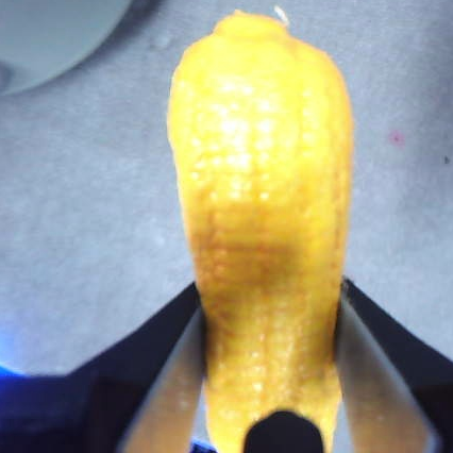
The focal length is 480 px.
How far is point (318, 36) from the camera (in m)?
0.339
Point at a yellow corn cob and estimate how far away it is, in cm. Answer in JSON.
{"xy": [261, 117], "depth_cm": 11.5}
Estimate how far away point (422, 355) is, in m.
0.113
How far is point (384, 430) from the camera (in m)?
0.109
